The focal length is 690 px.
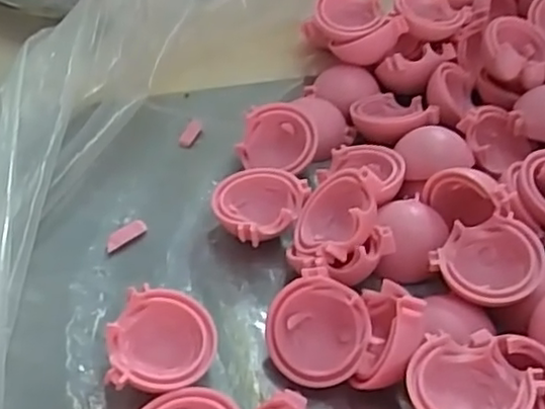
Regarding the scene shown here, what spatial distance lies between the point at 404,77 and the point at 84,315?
154 mm

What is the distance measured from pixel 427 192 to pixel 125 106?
4.36 inches

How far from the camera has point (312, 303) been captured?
7.82 inches

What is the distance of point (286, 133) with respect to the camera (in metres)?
0.255

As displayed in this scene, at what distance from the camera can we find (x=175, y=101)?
0.933 ft

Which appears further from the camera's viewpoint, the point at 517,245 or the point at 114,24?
the point at 114,24

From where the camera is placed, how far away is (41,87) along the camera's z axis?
24.7 centimetres

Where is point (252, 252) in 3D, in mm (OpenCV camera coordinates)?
(-7, 16, 227)

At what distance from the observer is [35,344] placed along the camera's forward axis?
203 millimetres

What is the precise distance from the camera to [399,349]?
179mm

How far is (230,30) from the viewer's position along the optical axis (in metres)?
0.301

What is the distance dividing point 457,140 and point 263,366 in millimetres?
111

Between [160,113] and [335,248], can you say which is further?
[160,113]

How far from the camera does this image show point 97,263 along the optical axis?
0.221m

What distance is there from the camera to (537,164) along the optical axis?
229 millimetres

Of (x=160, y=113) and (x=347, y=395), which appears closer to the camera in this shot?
(x=347, y=395)

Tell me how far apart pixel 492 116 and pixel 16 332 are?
18.1cm

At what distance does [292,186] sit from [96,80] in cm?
8.4

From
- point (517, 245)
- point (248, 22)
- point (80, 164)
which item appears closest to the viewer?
point (517, 245)

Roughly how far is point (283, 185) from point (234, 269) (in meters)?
0.033

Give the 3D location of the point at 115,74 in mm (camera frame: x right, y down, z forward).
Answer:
(-58, -48, 253)

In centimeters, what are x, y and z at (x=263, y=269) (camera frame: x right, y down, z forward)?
(-0.3, 2.1, 22.4)

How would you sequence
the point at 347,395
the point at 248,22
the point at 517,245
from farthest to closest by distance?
the point at 248,22 > the point at 517,245 > the point at 347,395
